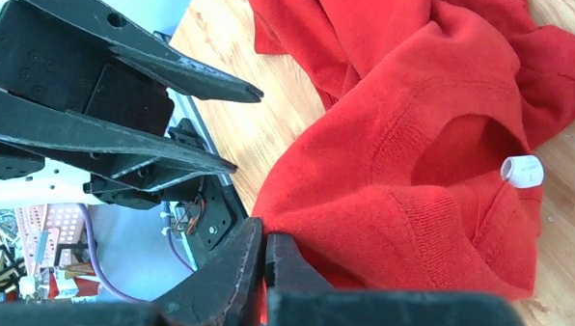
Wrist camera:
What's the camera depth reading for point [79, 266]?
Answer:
78.2 cm
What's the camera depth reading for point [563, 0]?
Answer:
28.8 cm
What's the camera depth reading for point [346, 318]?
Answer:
3.3 cm
